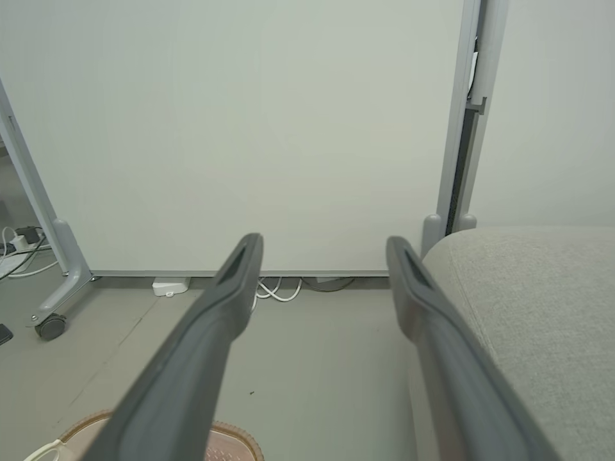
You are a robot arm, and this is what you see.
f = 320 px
The z-distance from the camera to the surface at (453, 196) is 0.704 meters.
The z-distance from the camera to the surface at (274, 40) is 0.577 meters.
The z-distance from the camera to the surface at (323, 363) is 0.667 meters.
The z-distance from the camera to the surface at (279, 412) is 0.582 meters.
The z-distance from the camera to the surface at (339, 445) is 0.521 meters.
